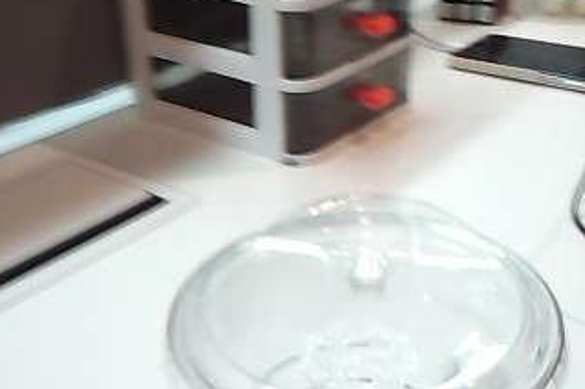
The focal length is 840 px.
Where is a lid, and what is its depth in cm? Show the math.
Location: (367, 325)
Edges: (169, 323), (560, 323)
Apparent size = 560 - 169 = 391 px
True size ≈ 9.3 cm
Distance from the camera = focal length * true size / apparent size = 840 * 9.3 / 391 = 20.0 cm
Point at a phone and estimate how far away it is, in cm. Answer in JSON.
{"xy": [576, 69], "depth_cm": 64.7}
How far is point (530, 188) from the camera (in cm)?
48.8
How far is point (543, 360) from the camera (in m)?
0.191
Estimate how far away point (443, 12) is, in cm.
80.4
